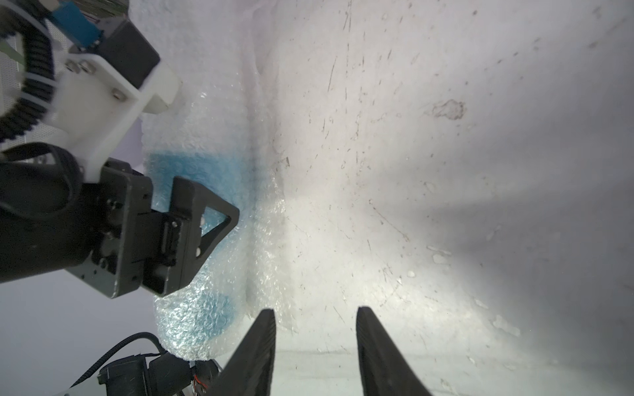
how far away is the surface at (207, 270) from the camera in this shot 19.5cm
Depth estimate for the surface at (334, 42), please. 15.8cm
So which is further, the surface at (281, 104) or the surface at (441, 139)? The surface at (281, 104)
